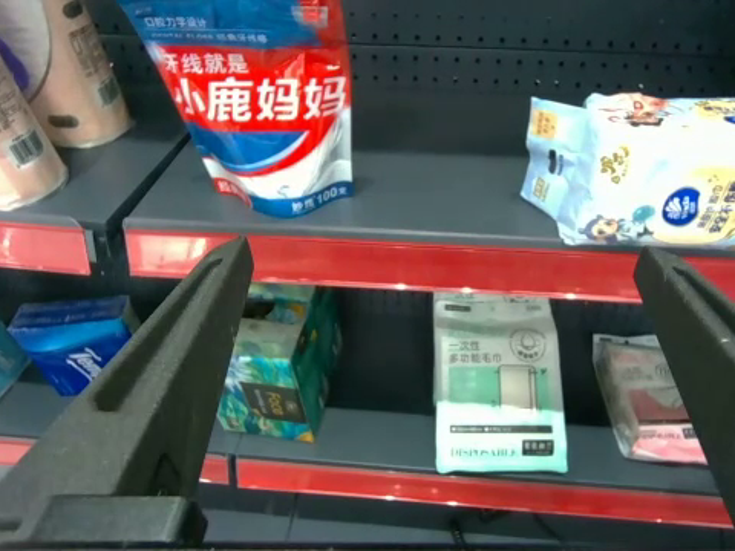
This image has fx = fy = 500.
Give me the difference in range between the surface at (447, 103) and the surface at (371, 227), the first being farther.
[A] 17.2 centimetres
[B] 11.4 centimetres
A
Give me the difference in range between the surface at (567, 357) and the surface at (63, 172), the first being farther.
[A] 18.2 centimetres
[B] 77.7 centimetres
[C] 29.5 centimetres
[D] 47.9 centimetres
C
Give me the difference in range between the surface at (570, 332) and the surface at (276, 161), the first being farther.
[A] 18.8 centimetres
[B] 9.1 centimetres
[C] 38.9 centimetres
[D] 80.4 centimetres
C
